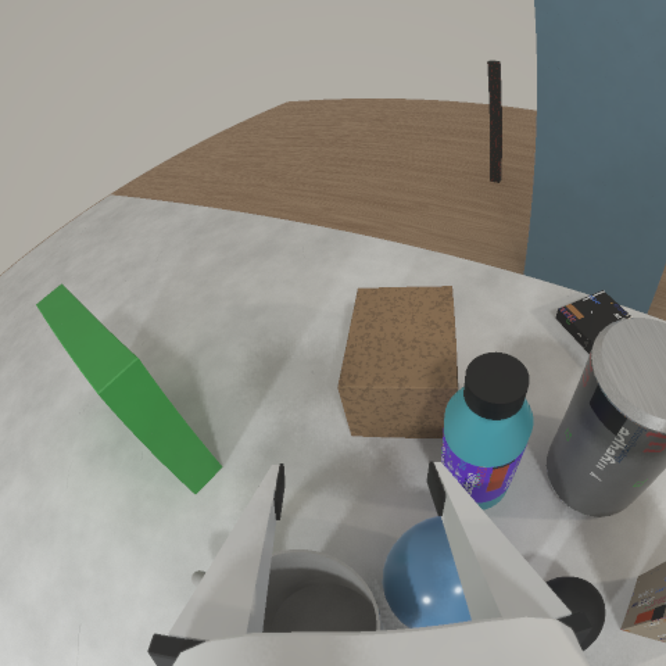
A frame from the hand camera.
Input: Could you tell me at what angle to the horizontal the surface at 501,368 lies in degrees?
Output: 0°
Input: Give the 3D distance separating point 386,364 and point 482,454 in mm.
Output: 91 millimeters
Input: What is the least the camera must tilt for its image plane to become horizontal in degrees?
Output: 47°
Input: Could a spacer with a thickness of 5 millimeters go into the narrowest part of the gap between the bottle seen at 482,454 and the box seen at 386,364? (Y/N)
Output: Y
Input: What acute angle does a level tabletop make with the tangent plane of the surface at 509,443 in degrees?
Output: 64°
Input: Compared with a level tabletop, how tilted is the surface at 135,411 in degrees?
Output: 90°
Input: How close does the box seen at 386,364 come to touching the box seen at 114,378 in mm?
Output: 99 millimeters
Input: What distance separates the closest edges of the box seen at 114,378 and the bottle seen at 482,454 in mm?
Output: 157 millimeters
